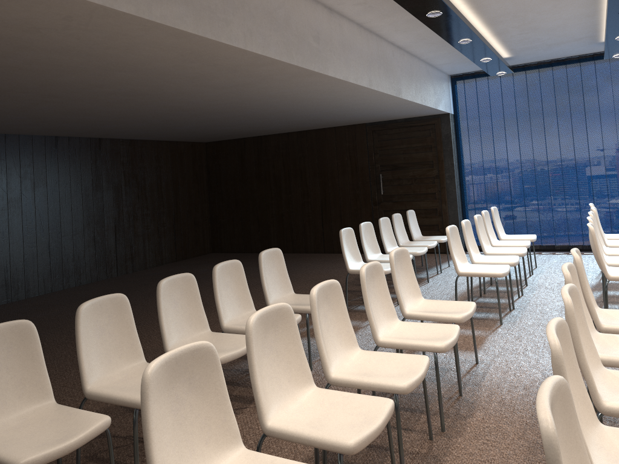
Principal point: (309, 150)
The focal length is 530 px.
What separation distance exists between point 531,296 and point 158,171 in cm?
725

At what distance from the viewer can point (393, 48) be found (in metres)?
6.88

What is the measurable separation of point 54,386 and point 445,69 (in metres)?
7.18

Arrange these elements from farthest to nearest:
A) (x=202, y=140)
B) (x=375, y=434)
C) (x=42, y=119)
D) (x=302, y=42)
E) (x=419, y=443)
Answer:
(x=202, y=140), (x=42, y=119), (x=302, y=42), (x=419, y=443), (x=375, y=434)

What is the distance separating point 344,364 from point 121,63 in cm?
271

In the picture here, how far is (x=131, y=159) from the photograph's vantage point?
32.6 ft

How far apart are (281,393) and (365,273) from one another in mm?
1099

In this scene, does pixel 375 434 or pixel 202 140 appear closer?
pixel 375 434

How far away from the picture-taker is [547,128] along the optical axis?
872cm

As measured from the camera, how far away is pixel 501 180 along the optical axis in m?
9.07

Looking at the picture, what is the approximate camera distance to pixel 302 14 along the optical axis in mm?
4738

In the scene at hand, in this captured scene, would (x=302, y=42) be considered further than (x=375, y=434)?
Yes

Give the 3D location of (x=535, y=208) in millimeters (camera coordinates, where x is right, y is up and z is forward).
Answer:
(3760, -975, 8824)

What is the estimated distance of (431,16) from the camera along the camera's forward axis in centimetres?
491

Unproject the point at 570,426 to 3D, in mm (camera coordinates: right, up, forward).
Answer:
(717, -757, 1453)

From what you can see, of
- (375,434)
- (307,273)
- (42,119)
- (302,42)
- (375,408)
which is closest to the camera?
(375,434)

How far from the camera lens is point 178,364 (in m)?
1.91

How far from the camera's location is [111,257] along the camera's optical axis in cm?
932

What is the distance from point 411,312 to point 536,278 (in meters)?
3.73

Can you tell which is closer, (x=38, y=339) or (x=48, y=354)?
(x=38, y=339)

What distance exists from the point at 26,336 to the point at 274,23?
2805 millimetres

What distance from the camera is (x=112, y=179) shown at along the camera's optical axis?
31.1 feet

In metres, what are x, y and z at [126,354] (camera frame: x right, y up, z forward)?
(-1.05, -1.18, 3.05)
